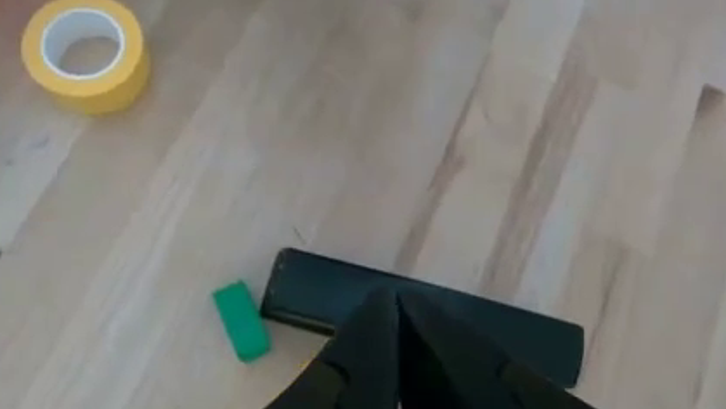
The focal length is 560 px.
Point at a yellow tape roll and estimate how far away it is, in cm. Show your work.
Pixel: (82, 16)
Edge pixels: (29, 74), (141, 36)
Size in the image = sqrt((141 - 29)^2 + (74 - 36)^2) = 118 px
Real size ≈ 6.0 cm
Distance = focal length * real size / size in the image = 560 * 6.0 / 118 = 28.5 cm
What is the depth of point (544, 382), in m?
0.07
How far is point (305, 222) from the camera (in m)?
0.31
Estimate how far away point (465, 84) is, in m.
0.35
